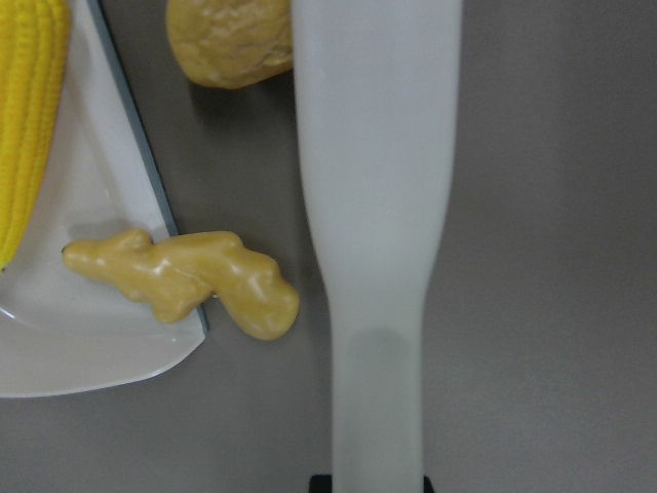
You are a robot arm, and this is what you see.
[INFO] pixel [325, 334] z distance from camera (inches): 11.5
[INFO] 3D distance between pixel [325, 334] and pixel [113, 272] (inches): 5.0
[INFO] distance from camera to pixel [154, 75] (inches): 9.9
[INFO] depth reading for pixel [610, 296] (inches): 10.0
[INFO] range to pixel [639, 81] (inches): 8.6
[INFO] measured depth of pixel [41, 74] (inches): 9.0
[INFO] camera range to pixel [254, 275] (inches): 10.2
